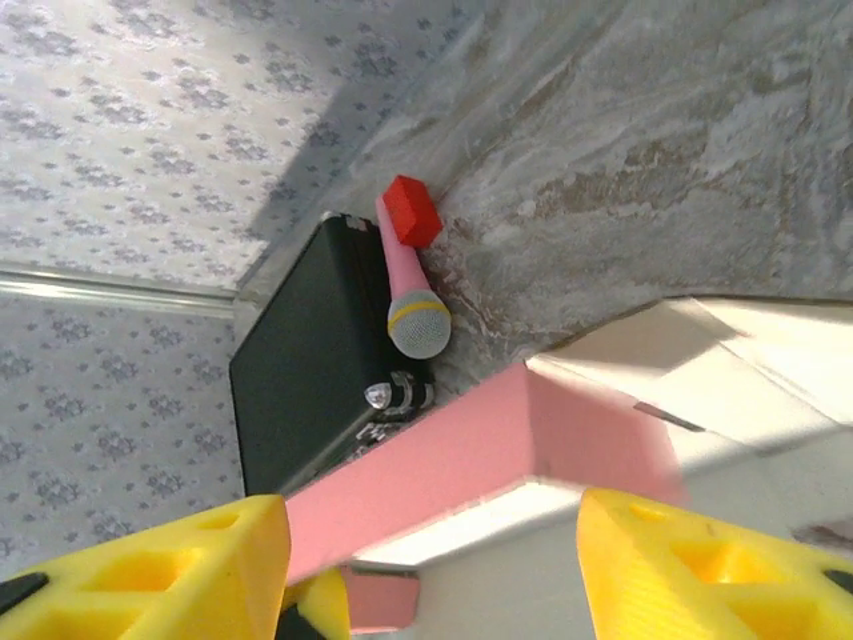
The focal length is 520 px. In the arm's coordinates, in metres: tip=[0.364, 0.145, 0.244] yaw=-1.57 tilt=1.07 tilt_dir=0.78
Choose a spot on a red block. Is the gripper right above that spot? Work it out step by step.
Red block: at (407, 199)
Spot straight below the gripper: (477, 512)
Gap right in the image ≈ -0.263 m
Gap up in the image ≈ 0.220 m
Image right, in the arm's axes = (cos(yaw), sin(yaw)) = (cos(-1.57), sin(-1.57)) = (0.001, -1.000)
Image up, in the arm's axes = (-sin(yaw), cos(yaw)) = (1.000, 0.001)
Move = gap right * image right + gap up * image up = -0.263 * (0.001, -1.000) + 0.220 * (1.000, 0.001) = (0.220, 0.263) m
Goal = tip + move = (0.364, 0.145) + (0.220, 0.263) = (0.584, 0.408) m
Distance to move = sqrt(0.220^2 + 0.263^2) = 0.343 m
Lined up (within 0.02 m)? 0.343 >= 0.02, so no
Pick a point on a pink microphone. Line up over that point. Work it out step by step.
Pink microphone: at (419, 316)
Spot straight below the gripper: (477, 512)
Gap right in the image ≈ -0.239 m
Gap up in the image ≈ 0.109 m
Image right, in the arm's axes = (cos(yaw), sin(yaw)) = (cos(-1.57), sin(-1.57)) = (0.001, -1.000)
Image up, in the arm's axes = (-sin(yaw), cos(yaw)) = (1.000, 0.001)
Move = gap right * image right + gap up * image up = -0.239 * (0.001, -1.000) + 0.109 * (1.000, 0.001) = (0.109, 0.239) m
Goal = tip + move = (0.364, 0.145) + (0.109, 0.239) = (0.473, 0.384) m
Distance to move = sqrt(0.109^2 + 0.239^2) = 0.263 m
Lined up to begin with (within 0.02 m)? 0.263 >= 0.02, so no
